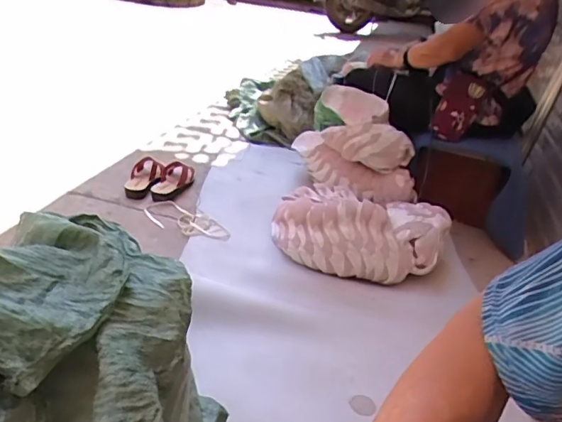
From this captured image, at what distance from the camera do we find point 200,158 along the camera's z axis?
1.961 m

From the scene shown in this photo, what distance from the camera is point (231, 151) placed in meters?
2.049

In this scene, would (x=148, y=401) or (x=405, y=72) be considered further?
(x=405, y=72)

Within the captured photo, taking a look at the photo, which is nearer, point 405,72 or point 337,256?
point 337,256

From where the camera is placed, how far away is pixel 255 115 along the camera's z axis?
2.429 meters

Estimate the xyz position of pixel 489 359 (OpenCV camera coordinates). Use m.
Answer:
(0.132, 0.094, 0.303)

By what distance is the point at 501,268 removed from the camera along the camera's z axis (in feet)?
4.743

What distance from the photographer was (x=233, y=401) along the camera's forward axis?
0.866 m

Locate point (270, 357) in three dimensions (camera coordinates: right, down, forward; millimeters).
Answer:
(-22, 296, 968)

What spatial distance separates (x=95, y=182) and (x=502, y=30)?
129.6 centimetres

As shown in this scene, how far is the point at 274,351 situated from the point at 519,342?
742 mm

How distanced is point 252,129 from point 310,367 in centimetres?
154.1

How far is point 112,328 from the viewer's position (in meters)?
0.556

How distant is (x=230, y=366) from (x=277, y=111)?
1.480 metres

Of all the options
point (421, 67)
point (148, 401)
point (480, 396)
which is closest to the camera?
point (480, 396)

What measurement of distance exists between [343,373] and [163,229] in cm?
69.3

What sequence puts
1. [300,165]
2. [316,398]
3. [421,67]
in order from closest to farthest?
[316,398] < [421,67] < [300,165]

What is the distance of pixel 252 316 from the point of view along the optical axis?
1.079 meters

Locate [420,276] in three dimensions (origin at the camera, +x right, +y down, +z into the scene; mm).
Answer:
(373, 176, 1280)

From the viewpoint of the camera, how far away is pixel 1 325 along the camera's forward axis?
0.488m

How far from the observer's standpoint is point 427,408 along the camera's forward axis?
277 millimetres

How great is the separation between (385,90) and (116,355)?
136.3 cm

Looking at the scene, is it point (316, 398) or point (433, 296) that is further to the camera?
point (433, 296)
